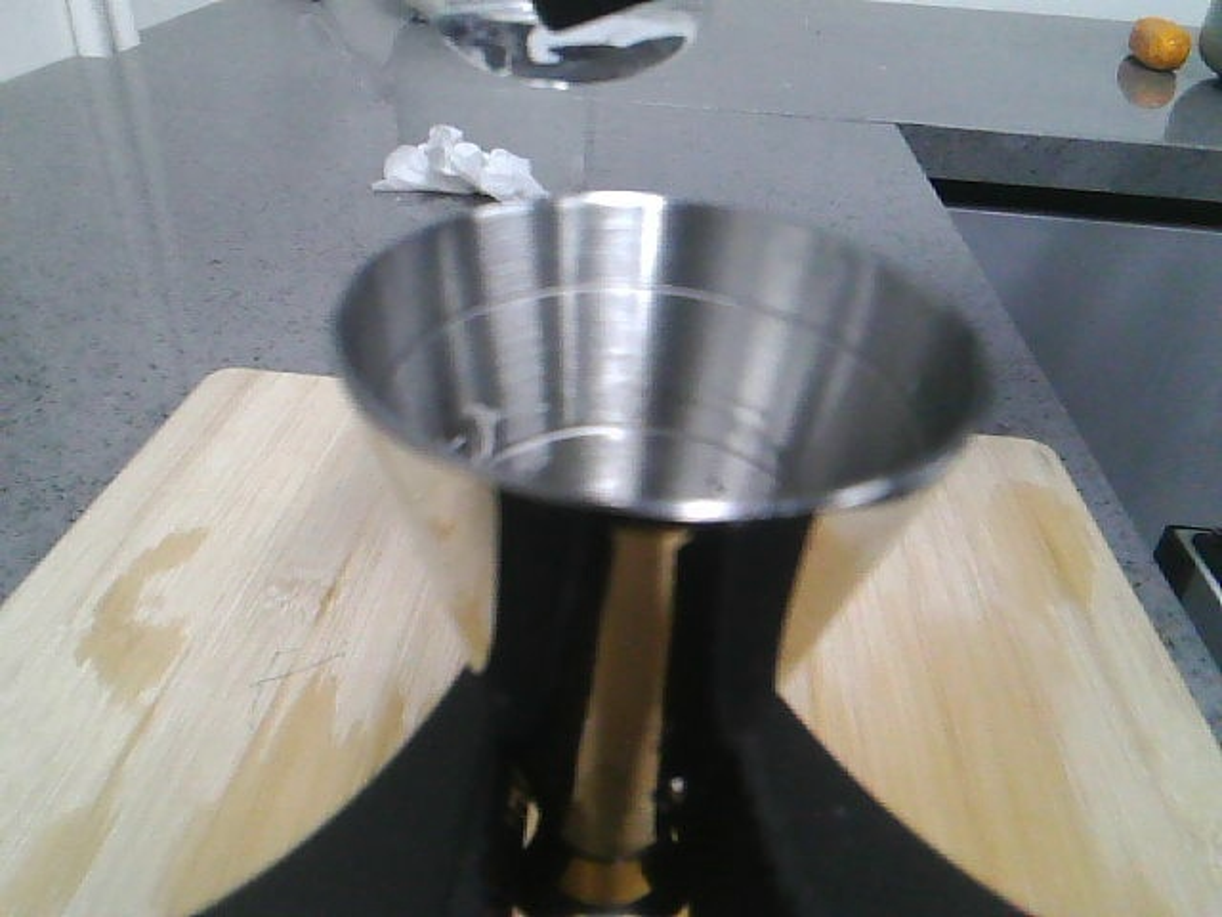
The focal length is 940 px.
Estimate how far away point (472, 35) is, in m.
0.137
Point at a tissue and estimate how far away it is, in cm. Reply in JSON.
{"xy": [447, 163], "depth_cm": 50.0}
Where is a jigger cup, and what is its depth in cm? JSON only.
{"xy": [642, 386], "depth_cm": 9.2}
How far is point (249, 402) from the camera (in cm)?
29.9
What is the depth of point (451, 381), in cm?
8.4
